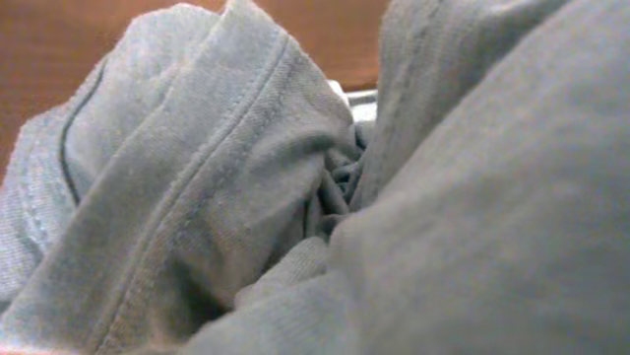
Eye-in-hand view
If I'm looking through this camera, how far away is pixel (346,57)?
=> 26.2 centimeters
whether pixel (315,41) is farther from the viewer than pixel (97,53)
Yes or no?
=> yes
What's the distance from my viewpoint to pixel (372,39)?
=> 27.3 centimeters
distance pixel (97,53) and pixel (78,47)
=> 1.0 centimeters
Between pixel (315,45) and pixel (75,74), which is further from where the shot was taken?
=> pixel (315,45)
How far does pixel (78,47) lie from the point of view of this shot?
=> 18.3 centimeters
